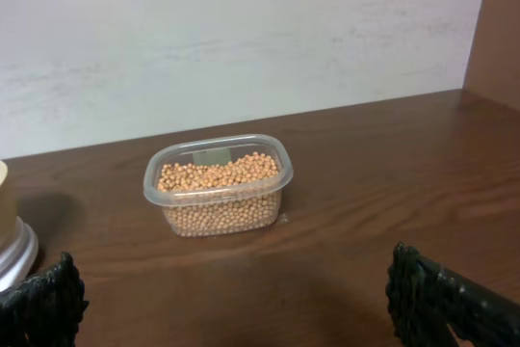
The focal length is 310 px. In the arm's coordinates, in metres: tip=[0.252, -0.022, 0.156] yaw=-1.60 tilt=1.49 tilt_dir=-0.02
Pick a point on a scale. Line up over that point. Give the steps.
Scale: pixel (3, 270)
Spot straight below the gripper: below the picture
Error right in the picture: about -0.240 m
Error up in the picture: about 0.151 m
Picture right, in the arm's axes = (cos(yaw), sin(yaw)) = (cos(-1.60), sin(-1.60)) = (-0.029, -1.000)
Picture up, in the arm's axes = (-sin(yaw), cos(yaw)) = (1.000, -0.029)
Move = error right * picture right + error up * picture up = -0.240 * (-0.029, -1.000) + 0.151 * (1.000, -0.029) = (0.158, 0.236) m
Target = tip + move = (0.252, -0.022) + (0.158, 0.236) = (0.410, 0.214) m
Distance to move = sqrt(0.158^2 + 0.236^2) = 0.284 m
Lined up to begin with (within 0.02 m)? 0.284 >= 0.02, so no
